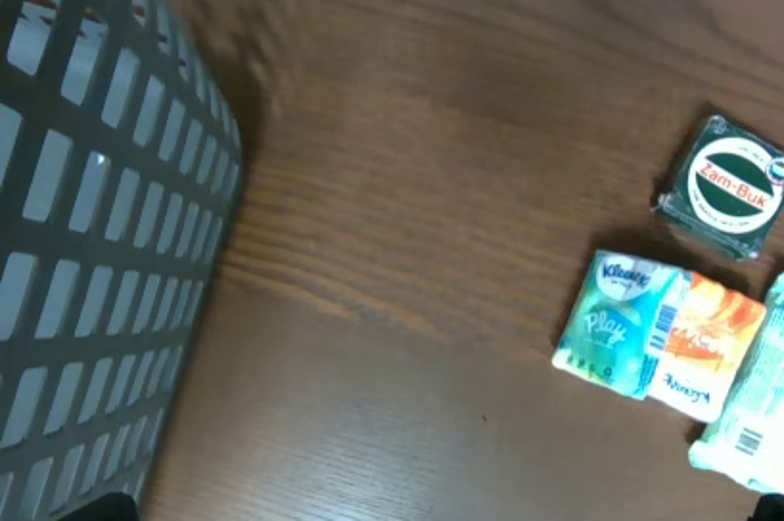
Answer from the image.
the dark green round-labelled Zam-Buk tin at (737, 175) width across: 64 millimeters
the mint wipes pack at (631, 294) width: 53 millimeters
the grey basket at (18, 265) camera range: 180 millimeters
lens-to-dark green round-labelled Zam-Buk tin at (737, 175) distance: 360 millimeters
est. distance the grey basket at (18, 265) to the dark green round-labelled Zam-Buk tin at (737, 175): 352 millimeters
